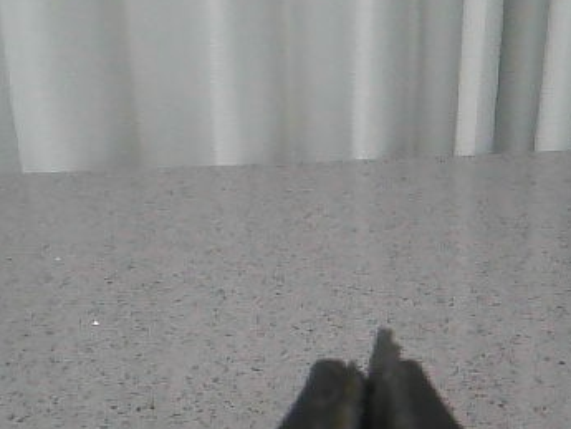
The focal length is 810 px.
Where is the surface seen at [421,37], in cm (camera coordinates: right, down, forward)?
(12.9, -16.9, 76.8)

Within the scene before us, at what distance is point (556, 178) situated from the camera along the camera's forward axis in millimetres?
730

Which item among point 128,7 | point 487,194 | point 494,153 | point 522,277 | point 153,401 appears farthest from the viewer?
point 494,153

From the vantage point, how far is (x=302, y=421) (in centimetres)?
9.8

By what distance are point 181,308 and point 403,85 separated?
35.6 centimetres

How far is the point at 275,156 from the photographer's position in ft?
2.631

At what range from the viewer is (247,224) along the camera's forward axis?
65.8cm

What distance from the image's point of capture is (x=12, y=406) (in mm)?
450

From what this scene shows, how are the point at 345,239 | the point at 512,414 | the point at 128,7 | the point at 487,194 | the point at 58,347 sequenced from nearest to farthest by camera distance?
the point at 512,414 → the point at 58,347 → the point at 345,239 → the point at 487,194 → the point at 128,7

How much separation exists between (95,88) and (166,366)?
36.5 centimetres

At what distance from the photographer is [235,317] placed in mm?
524

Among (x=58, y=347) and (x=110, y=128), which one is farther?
(x=110, y=128)

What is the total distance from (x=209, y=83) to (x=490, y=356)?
405 mm

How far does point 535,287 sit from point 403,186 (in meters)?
0.210

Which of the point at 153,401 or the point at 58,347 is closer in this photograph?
the point at 153,401

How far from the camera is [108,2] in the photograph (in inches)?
29.16

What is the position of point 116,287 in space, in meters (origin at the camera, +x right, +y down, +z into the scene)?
(-0.114, 0.050, 0.570)

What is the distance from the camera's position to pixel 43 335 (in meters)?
0.515

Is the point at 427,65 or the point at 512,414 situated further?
the point at 427,65

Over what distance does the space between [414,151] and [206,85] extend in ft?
0.710

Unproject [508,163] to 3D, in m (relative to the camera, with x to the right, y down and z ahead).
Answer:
(0.216, -0.050, 0.771)

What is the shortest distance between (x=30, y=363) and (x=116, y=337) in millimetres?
50

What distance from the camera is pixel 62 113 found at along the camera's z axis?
0.761 meters
